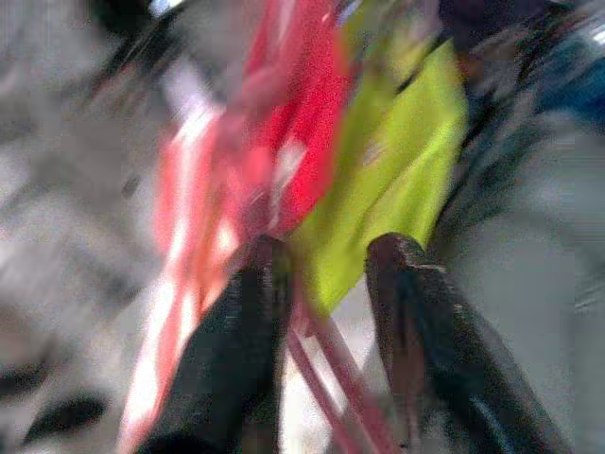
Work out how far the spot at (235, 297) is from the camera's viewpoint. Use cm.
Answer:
6.9
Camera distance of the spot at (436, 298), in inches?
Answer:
2.6
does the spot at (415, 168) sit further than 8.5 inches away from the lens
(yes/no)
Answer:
yes
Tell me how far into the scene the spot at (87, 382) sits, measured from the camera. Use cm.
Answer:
79.0
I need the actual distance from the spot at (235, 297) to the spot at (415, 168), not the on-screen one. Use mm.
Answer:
459
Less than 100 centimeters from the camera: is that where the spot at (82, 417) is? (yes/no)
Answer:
yes
